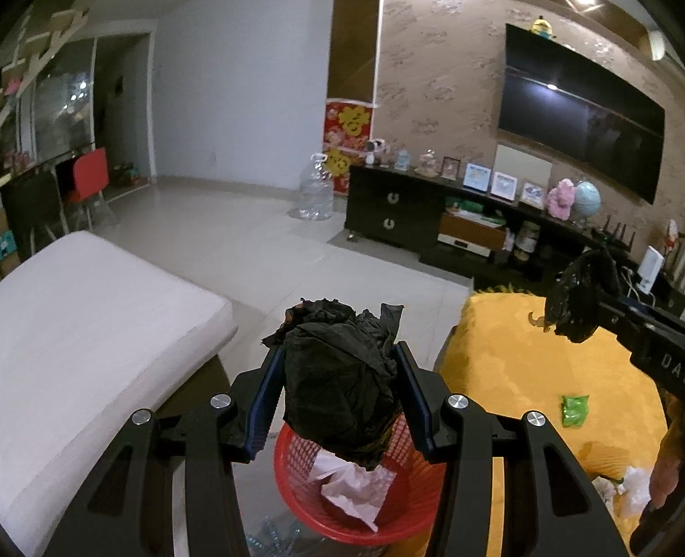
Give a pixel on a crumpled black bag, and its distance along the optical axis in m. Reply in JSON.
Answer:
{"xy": [341, 387], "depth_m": 0.086}

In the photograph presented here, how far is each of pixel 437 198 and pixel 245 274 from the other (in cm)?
98.4

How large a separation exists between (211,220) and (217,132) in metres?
1.031

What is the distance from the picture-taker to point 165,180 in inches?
106.55

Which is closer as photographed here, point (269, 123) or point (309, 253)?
point (309, 253)

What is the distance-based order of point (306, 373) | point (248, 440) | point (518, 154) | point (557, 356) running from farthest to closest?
point (518, 154) → point (557, 356) → point (306, 373) → point (248, 440)

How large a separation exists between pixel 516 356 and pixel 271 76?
2.252 meters

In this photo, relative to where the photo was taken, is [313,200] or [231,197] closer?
[313,200]

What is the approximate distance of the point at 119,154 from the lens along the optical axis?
2.802m

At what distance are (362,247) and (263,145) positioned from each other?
127.8 centimetres

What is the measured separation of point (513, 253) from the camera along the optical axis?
1.383 m

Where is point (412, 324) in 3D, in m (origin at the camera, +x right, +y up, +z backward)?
(0.269, -0.177, -1.026)

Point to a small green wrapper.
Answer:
(576, 409)

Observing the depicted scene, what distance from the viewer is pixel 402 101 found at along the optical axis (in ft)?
4.652

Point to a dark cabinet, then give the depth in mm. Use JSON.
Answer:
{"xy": [394, 208], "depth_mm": 1342}

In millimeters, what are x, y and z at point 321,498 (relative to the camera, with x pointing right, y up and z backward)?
(-30, -326, -311)

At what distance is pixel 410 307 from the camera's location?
111.6 centimetres

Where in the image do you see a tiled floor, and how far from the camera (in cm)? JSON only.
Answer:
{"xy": [247, 226], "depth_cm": 166.1}

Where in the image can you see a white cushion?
(83,324)

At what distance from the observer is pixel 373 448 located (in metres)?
0.093

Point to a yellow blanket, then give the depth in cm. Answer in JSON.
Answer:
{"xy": [537, 373], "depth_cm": 35.6}

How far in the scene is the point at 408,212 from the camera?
132.6cm

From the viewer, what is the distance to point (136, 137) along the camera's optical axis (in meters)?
2.511
